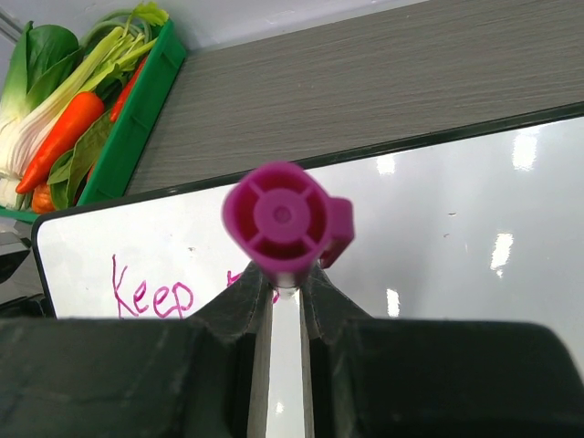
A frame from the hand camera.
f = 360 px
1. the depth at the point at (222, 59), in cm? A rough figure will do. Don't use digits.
Fifty-six centimetres
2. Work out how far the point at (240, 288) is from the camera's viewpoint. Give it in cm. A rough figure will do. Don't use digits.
Ten centimetres
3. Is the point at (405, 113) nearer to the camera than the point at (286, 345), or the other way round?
The point at (286, 345)
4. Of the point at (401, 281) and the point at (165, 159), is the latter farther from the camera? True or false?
True
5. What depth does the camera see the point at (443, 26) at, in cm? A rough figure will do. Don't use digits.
Forty-one centimetres
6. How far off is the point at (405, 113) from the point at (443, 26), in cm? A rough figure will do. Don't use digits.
Twelve centimetres
